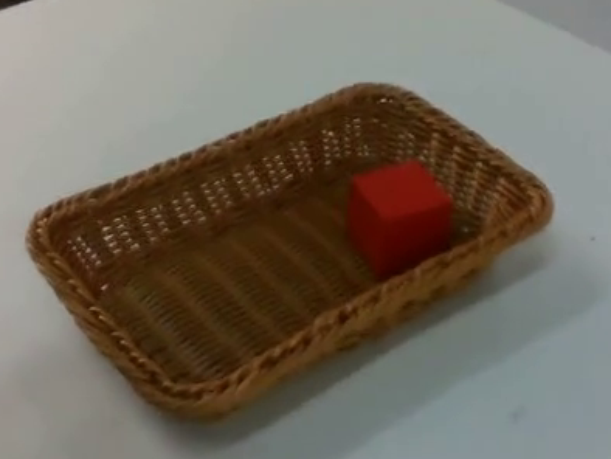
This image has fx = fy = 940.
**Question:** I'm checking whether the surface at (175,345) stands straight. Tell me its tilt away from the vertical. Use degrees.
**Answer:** 90

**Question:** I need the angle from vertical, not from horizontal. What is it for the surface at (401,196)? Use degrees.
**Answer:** 89

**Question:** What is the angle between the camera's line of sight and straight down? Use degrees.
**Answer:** 51

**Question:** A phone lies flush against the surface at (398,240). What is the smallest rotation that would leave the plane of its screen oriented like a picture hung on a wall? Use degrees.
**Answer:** 2

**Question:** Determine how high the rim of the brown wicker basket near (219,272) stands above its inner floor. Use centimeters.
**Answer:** 5

